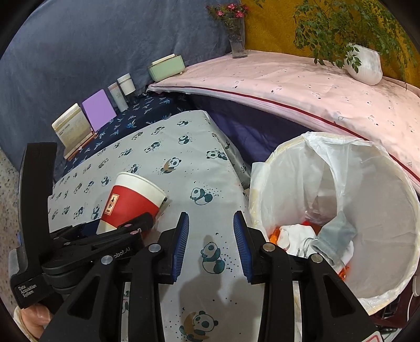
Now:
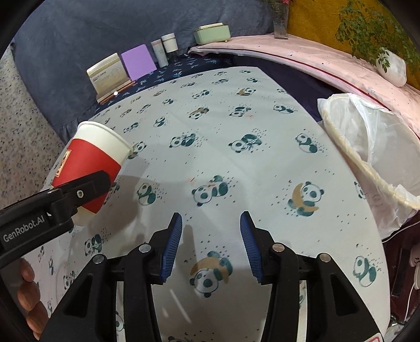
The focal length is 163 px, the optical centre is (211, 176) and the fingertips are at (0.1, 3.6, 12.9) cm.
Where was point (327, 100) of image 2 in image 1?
[266, 162]
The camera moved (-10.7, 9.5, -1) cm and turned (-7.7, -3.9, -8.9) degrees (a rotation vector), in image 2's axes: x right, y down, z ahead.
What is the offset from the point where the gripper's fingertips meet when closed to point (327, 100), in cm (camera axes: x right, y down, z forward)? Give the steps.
Match in image 1: (266, 162)
Lens distortion: too large to triangulate
Estimated depth ≈ 19.5 cm
Right of the camera ≈ 19.2 cm
Down from the camera ≈ -12.6 cm
Offset = (right, down, depth) - fingertips = (19.2, -12.6, 19.5) - (0.1, 3.6, 12.9) = (19.1, -16.2, 6.6) cm
Between the fingers? no
